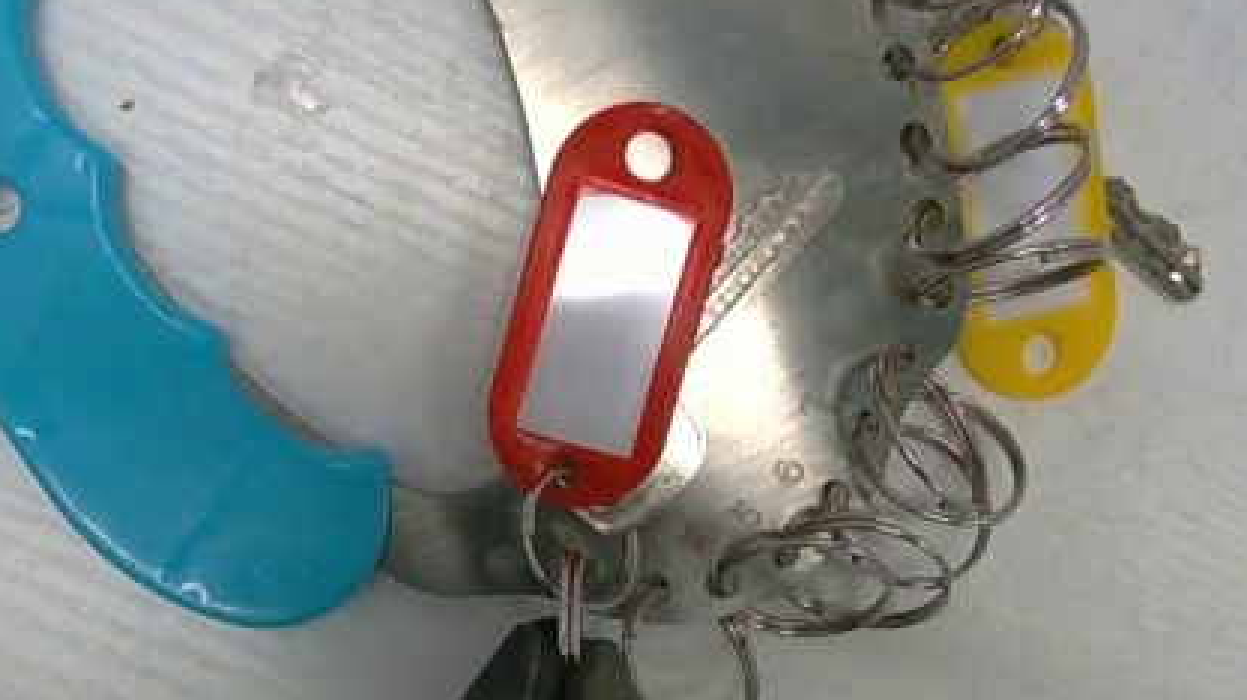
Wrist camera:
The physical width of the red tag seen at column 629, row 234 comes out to 2.1 centimeters.
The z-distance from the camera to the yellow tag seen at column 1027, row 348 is 15.8 centimeters.
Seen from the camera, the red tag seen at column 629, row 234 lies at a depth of 13.9 centimeters.
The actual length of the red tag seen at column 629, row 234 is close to 4.8 centimeters.
